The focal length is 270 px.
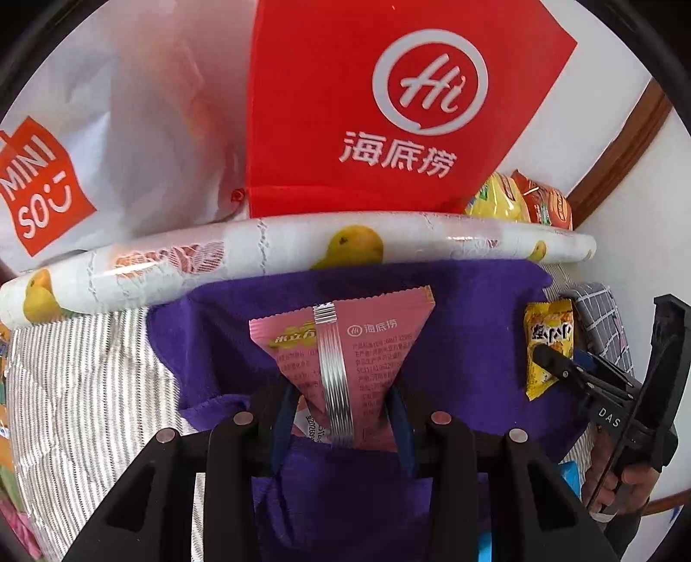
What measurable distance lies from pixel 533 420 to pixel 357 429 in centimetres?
21.6

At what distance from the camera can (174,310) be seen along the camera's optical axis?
0.146 m

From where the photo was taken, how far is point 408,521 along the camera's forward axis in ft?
0.428

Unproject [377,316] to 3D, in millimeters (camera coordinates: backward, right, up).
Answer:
(-100, 14, -6)

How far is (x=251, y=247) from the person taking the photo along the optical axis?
0.150m

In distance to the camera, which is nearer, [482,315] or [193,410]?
[193,410]

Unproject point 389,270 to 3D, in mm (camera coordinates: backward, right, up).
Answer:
(-192, 35, 21)

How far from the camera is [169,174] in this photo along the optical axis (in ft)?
0.429

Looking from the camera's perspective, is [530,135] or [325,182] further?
[530,135]

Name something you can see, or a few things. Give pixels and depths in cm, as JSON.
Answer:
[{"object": "red bag", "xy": [388, 108], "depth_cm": 13.8}, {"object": "pink packet", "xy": [340, 346], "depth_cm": 9.5}]

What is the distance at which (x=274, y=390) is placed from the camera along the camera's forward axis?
0.091m

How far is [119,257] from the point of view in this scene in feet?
0.402

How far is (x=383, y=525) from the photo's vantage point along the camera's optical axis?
0.417 ft

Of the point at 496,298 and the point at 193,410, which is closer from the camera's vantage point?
the point at 193,410

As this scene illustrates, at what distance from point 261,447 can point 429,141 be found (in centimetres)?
21.1

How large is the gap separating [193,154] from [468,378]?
0.892 ft

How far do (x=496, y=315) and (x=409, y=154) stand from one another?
17.4 cm

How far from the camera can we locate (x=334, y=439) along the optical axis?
0.098 meters
